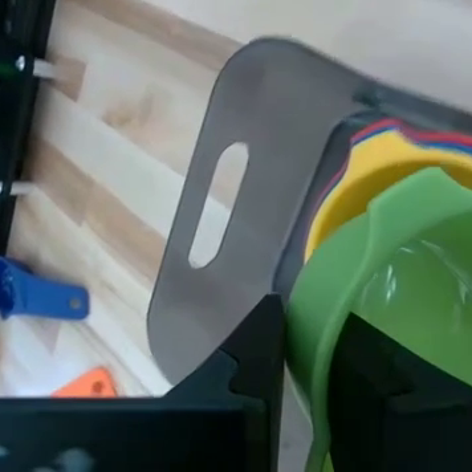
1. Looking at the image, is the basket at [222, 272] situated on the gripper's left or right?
left
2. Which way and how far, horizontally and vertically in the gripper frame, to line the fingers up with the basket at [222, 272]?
3.0 centimetres to the left, 5.4 centimetres down
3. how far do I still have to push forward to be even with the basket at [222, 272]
14.3 centimetres
